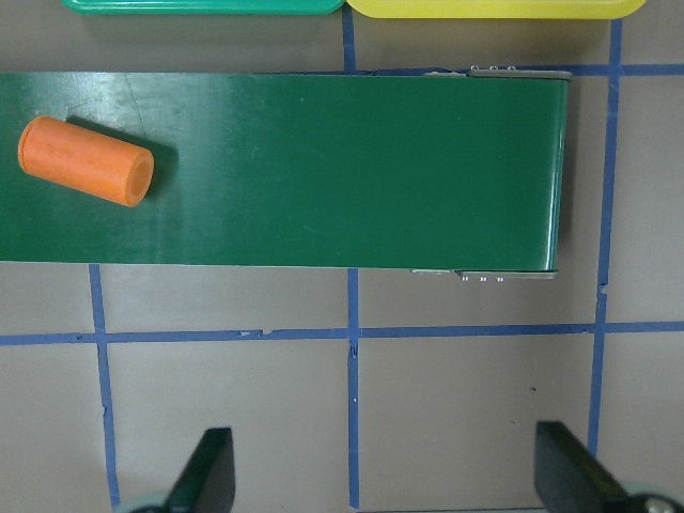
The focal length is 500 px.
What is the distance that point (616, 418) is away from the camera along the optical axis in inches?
19.65

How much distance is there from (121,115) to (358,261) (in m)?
0.220

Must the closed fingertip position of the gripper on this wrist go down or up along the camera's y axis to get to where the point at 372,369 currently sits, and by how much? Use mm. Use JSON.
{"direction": "down", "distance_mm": 54}

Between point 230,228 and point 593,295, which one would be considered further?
point 593,295

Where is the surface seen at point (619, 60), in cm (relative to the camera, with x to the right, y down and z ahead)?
(24.7, -17.6, 44.4)

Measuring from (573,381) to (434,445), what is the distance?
0.152 meters

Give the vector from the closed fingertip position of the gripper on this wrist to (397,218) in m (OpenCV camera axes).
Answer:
(0.030, -0.088, 0.238)

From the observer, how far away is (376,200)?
1.300ft

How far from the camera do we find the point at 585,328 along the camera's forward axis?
1.588ft

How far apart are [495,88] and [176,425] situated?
431mm

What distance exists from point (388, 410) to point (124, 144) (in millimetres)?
342

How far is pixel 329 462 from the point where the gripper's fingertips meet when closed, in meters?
0.380

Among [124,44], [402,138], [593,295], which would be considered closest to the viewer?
[402,138]

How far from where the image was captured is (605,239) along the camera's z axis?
18.50 inches

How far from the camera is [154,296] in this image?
0.480m

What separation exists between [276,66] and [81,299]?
289 millimetres

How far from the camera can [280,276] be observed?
0.476 meters

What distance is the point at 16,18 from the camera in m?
0.442

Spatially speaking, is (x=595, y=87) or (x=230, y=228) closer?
(x=230, y=228)

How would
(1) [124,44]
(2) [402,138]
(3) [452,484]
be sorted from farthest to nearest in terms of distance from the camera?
(3) [452,484] → (1) [124,44] → (2) [402,138]

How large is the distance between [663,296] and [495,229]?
0.695 ft

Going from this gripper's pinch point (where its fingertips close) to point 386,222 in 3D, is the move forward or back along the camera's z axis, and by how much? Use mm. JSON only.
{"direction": "forward", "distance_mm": 238}

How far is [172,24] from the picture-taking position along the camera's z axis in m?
0.441

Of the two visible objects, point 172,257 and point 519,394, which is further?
point 519,394

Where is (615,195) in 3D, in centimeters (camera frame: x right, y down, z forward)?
(25.2, -5.7, 46.3)

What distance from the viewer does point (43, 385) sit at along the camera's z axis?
1.625 ft

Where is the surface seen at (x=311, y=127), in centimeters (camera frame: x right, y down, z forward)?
(-2.6, -10.1, 38.8)
